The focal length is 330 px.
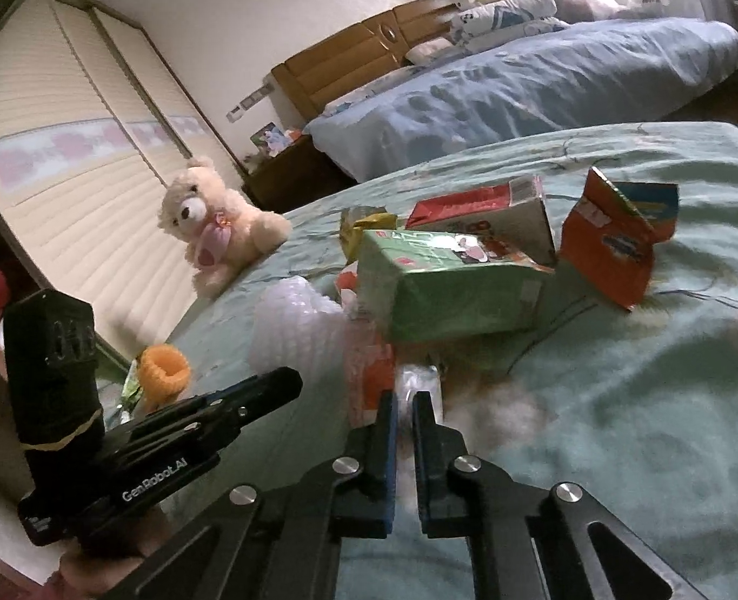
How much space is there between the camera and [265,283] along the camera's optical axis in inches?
16.05

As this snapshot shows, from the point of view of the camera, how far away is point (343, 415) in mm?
186

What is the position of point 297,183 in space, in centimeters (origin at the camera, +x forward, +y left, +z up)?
(205.6, 47.4, 75.9)

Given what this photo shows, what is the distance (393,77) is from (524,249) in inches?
83.05

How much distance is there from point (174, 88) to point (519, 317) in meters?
2.45

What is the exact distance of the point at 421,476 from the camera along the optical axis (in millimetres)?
75

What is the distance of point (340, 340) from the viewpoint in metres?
0.17

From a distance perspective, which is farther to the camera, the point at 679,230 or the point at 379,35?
the point at 379,35

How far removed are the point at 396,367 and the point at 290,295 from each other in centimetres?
8.1

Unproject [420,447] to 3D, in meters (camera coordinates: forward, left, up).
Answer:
(0.085, -0.014, -0.040)

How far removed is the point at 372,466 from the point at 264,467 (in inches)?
5.81

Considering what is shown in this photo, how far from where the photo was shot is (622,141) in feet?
0.70

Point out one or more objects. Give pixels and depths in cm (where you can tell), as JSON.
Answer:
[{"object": "clear wrapper", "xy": [418, 381]}, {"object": "bed", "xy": [664, 402], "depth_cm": 8.8}]

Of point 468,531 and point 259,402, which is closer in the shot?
point 468,531

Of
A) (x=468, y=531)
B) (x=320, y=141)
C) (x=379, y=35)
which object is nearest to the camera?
(x=468, y=531)

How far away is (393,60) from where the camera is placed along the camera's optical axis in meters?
1.94

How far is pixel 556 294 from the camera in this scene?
6.23 inches

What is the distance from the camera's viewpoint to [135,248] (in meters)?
0.71
